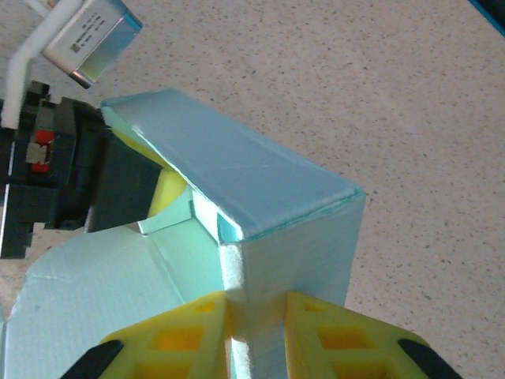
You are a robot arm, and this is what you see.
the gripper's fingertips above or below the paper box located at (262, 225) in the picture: below
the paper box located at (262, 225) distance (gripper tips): 32 millimeters
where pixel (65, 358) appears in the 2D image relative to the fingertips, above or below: below
